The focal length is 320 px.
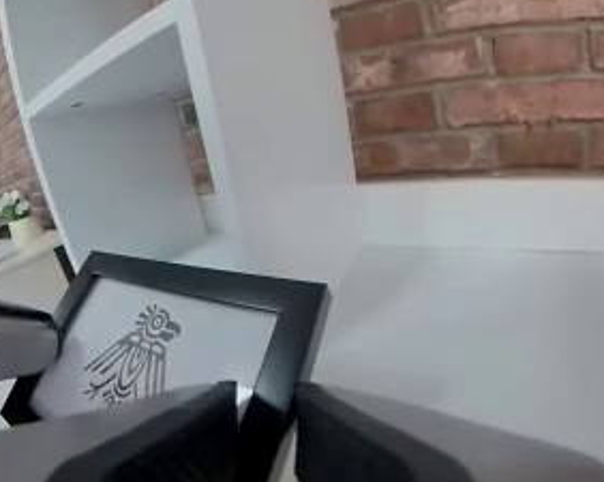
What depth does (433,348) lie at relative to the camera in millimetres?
238

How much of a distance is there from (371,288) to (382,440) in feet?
0.863

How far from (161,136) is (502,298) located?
0.474m

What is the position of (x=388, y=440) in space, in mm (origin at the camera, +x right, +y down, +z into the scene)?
(21, 46, 69)

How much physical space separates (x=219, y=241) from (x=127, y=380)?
36.0cm

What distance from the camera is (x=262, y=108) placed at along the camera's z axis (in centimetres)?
20.6

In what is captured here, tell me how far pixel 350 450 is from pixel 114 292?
133mm

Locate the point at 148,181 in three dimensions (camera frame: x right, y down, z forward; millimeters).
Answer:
(-218, -85, 425)

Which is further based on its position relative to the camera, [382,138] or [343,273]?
[382,138]

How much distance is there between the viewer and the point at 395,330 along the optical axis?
26.4cm

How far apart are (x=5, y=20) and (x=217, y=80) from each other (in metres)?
0.318

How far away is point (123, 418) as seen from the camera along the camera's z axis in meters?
0.073

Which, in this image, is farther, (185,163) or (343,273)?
(185,163)

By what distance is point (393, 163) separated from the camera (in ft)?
1.478

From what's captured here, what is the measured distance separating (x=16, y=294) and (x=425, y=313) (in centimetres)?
99.9

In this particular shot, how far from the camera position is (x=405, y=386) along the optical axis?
8.26 inches

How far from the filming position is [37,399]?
0.423 feet

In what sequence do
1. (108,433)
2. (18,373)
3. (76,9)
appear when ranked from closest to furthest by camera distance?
(108,433) < (18,373) < (76,9)

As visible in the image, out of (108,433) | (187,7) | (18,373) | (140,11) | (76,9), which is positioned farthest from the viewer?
(140,11)

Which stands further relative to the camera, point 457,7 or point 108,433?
point 457,7

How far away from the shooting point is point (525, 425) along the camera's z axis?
6.35 inches

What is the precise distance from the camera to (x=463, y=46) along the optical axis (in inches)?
13.71

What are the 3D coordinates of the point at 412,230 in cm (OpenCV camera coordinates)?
(13.5, -1.2, 38.9)
